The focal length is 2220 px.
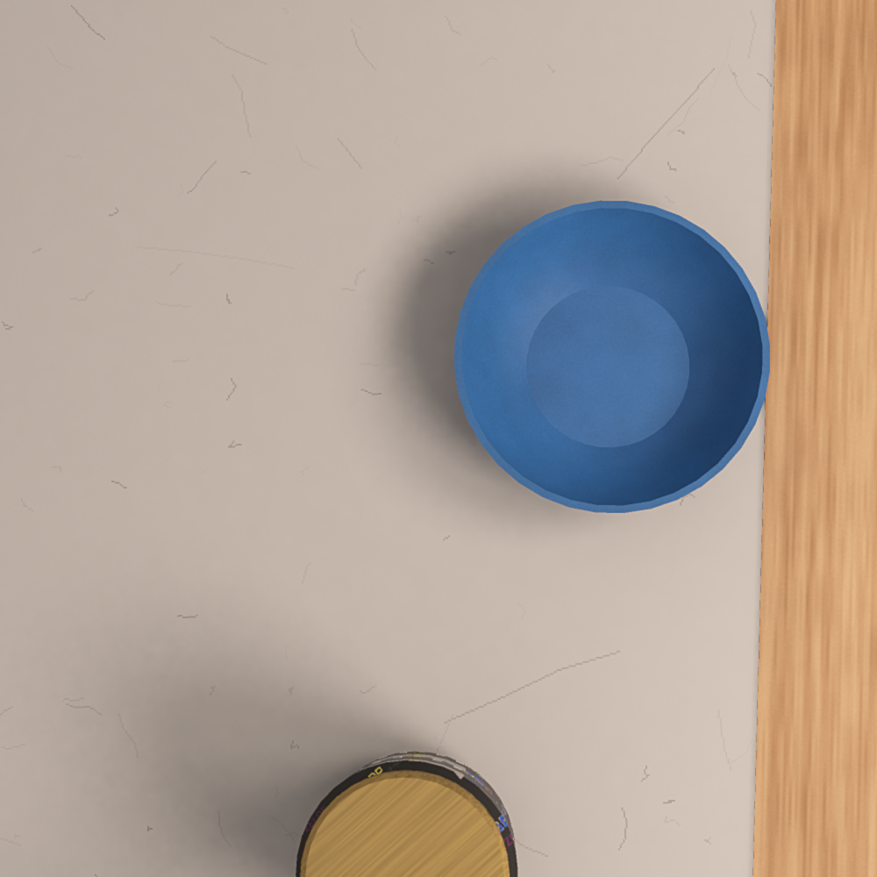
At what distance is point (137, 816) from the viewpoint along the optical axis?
89.2cm

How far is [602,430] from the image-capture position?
0.900 metres

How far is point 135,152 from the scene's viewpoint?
0.921 m

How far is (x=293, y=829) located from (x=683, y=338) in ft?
0.832

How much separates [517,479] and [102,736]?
199 mm

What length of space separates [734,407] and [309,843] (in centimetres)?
24.8

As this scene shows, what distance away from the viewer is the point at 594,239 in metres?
0.893

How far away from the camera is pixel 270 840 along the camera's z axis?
2.919ft

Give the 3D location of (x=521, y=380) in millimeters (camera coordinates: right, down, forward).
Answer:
(34, -24, 901)

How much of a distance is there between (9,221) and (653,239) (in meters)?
0.266

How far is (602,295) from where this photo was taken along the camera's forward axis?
0.905 m

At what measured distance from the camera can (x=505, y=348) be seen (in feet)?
2.944

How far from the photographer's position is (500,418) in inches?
34.90

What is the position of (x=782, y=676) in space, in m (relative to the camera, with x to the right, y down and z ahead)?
(0.138, 0.096, 0.891)
